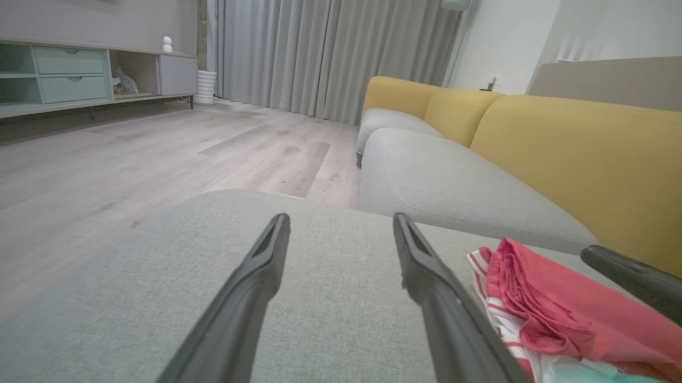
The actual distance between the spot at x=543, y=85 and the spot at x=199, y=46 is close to 3.14 m.
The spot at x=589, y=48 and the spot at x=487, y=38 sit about 1.02 m from each other.
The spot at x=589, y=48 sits 1.41 m from the camera.
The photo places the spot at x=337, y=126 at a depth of 3.21 m.
